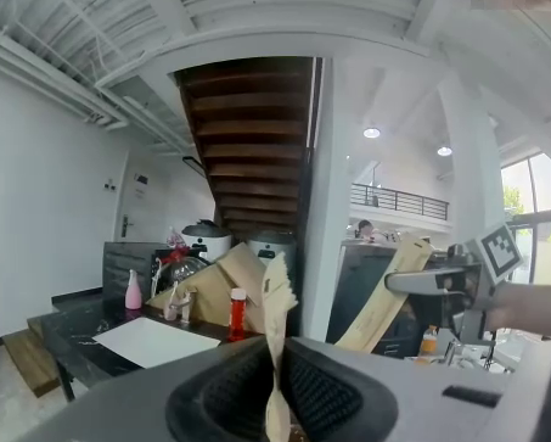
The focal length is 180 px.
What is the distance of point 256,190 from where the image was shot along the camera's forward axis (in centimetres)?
255.7

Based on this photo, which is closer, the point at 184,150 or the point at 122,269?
the point at 122,269

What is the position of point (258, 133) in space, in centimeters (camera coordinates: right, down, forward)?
(-17.9, -94.0, 191.0)

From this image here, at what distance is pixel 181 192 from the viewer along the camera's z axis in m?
3.852

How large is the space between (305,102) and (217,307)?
184.0 centimetres

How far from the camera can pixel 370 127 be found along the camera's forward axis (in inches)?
107.20

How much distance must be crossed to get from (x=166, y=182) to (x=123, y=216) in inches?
47.03

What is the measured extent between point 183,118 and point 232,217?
162.8 centimetres

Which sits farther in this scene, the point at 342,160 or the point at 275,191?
the point at 275,191

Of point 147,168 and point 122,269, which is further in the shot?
point 147,168

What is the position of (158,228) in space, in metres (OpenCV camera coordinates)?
(-2.240, 0.086, 3.197)

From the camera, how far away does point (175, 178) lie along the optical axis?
3627mm

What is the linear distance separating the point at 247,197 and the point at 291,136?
1202 millimetres

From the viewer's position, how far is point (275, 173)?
7.535 feet

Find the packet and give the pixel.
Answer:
(277, 319)

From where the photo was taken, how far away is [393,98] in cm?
221.8

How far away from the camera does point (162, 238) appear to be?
3310 mm

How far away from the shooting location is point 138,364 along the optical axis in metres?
0.368
